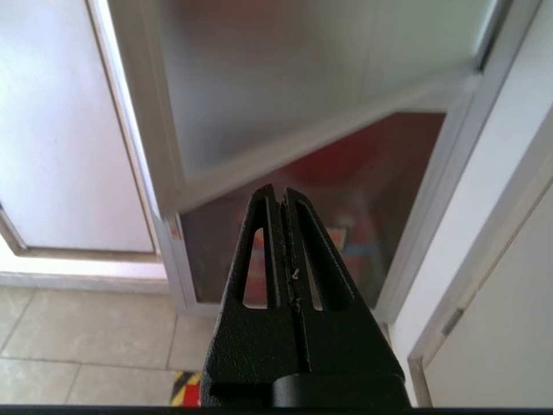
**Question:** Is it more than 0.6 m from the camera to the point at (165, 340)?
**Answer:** yes

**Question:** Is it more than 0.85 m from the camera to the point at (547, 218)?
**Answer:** no

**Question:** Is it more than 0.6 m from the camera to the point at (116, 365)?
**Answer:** yes

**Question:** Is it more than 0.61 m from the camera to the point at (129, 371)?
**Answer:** yes

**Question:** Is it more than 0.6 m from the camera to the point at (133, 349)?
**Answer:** yes

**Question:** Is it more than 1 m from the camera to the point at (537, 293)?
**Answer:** no

